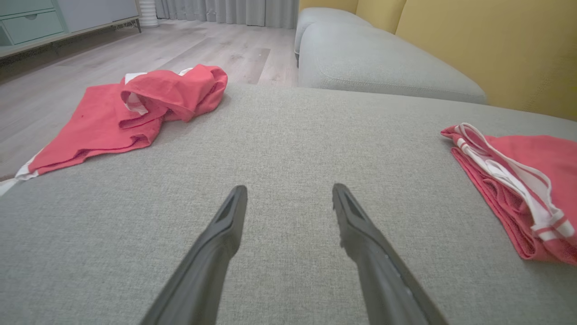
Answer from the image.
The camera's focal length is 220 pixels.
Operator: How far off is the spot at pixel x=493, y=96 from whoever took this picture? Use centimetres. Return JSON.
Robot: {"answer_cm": 68.5}
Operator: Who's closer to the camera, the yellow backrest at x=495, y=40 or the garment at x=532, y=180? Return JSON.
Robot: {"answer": "garment"}
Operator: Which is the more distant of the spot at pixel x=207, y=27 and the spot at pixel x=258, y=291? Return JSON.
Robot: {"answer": "spot at pixel x=207, y=27"}
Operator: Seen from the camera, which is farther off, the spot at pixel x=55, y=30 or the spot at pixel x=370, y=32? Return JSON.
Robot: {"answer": "spot at pixel x=55, y=30"}
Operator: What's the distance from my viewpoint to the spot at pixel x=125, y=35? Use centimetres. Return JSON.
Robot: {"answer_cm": 224.0}
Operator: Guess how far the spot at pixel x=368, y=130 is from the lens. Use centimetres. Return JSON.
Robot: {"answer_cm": 30.3}
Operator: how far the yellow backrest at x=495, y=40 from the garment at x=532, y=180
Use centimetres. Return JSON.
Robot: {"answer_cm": 80.6}
